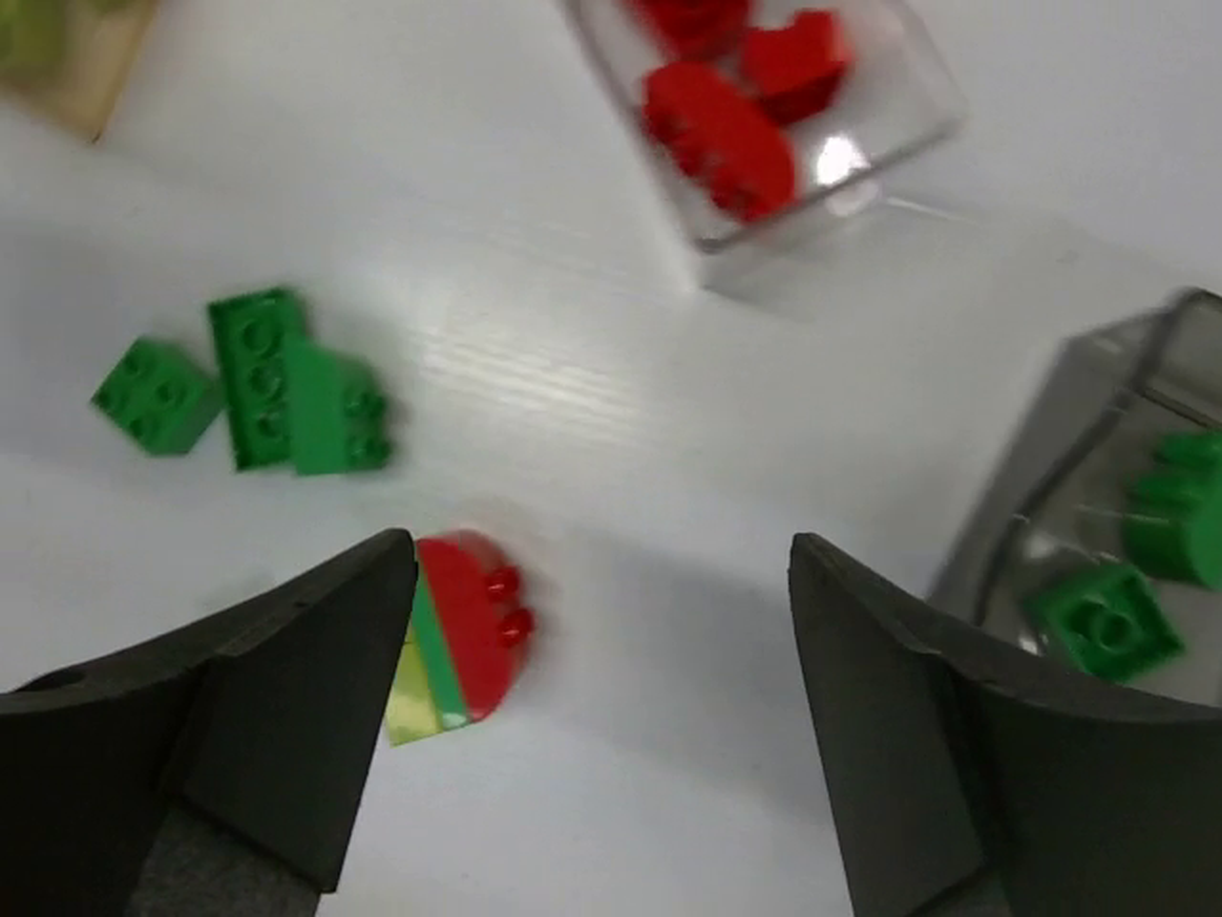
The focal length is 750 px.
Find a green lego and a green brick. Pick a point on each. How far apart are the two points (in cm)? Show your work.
Green lego: at (155, 396), depth ≈ 26.1 cm
Green brick: at (256, 323), depth ≈ 27.1 cm
Difference across the image ≈ 4.1 cm
Depth difference = 27.1 - 26.1 = 1.0 cm
Total distance = √(difference across the image² + depth difference²) = √(4.1² + 1.0²) = 4.2 cm
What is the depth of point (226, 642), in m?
0.09
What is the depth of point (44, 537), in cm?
28.8
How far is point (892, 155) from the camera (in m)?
0.26
